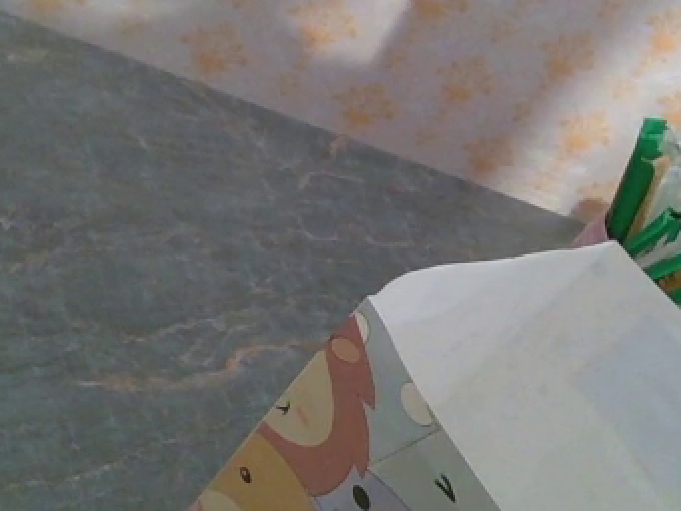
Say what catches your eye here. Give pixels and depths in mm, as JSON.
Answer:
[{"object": "bag", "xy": [559, 429], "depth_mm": 187}]

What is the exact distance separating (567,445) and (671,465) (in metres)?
0.03

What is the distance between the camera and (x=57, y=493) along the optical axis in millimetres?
395

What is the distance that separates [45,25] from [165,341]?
0.30 m

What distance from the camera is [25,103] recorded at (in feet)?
1.81

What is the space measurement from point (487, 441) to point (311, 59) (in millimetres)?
539

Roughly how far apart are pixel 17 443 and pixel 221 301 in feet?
0.54

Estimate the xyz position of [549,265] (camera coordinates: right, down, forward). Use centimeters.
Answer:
(6.1, 0.3, 23.3)

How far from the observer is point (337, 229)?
0.64 meters

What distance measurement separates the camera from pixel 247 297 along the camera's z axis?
0.54 m

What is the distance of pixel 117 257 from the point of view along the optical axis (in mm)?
505

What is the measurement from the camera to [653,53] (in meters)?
0.70

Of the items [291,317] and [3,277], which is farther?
[291,317]

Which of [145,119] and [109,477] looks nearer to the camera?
[109,477]

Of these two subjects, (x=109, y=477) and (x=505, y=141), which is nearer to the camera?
(x=109, y=477)

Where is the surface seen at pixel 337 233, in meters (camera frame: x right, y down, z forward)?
(-0.003, -0.018, 0.631)

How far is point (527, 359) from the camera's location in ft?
0.65

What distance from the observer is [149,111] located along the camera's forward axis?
2.012 ft
